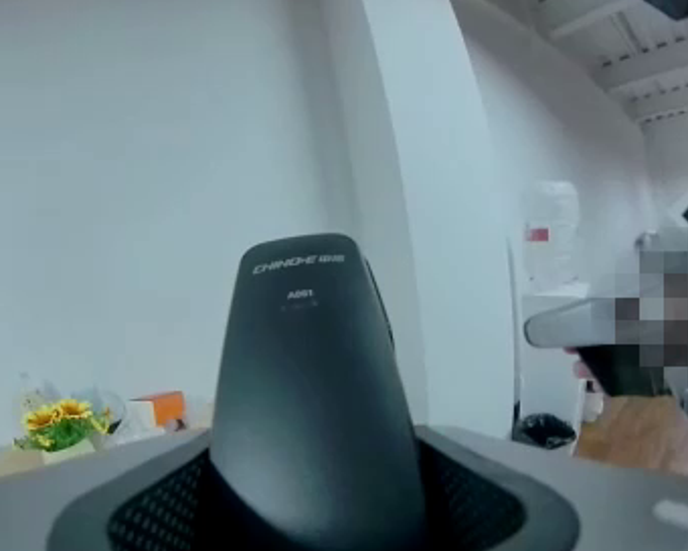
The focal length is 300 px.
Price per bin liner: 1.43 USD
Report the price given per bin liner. The price per bin liner is 1.43 USD.
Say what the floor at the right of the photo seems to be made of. Wood, or a wood-look material
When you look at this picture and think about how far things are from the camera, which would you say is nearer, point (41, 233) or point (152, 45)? point (41, 233)
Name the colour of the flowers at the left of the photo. Yellow
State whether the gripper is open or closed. It isn't clear from this view whether the gripper is open or closed.
